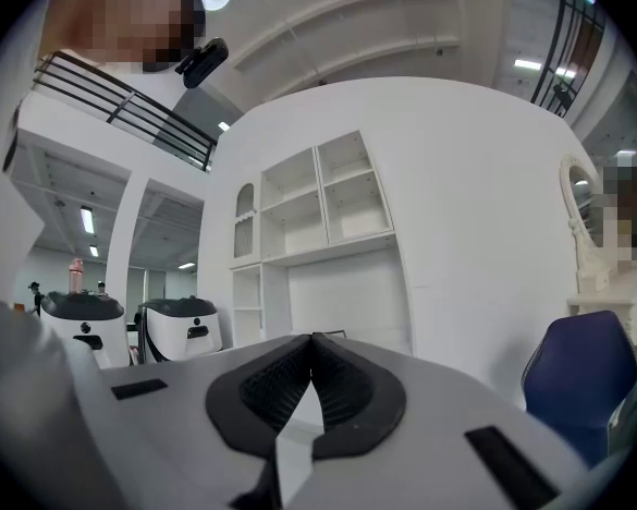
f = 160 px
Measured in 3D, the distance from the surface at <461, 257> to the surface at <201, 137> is 11.4 feet.
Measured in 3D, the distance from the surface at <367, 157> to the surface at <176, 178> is 7.0 feet.
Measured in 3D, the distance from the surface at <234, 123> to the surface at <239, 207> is 6.9 feet.
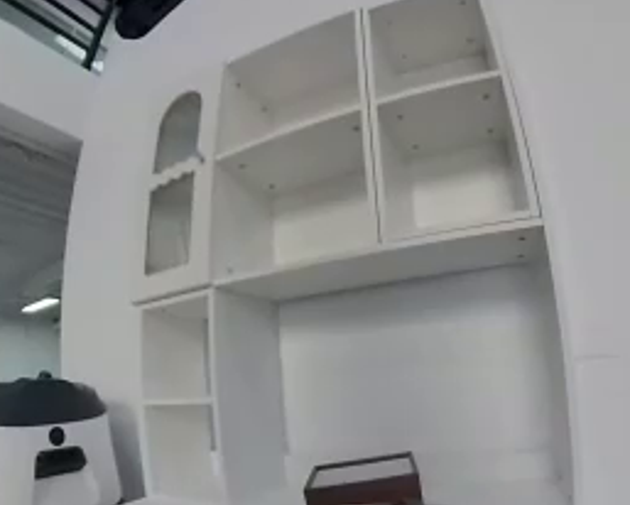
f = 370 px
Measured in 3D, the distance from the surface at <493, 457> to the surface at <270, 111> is 3.8 feet.
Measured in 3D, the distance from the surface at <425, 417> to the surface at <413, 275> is 1.1 feet.
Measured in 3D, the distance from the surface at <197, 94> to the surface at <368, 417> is 3.2 feet.
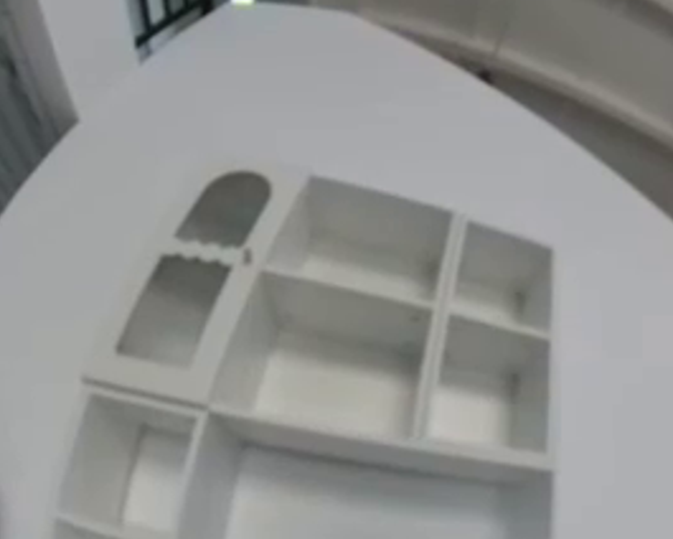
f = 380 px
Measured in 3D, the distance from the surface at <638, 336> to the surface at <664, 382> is 0.6 feet.
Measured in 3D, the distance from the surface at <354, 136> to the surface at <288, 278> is 2.8 feet.
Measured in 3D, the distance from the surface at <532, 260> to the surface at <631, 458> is 2.2 feet.
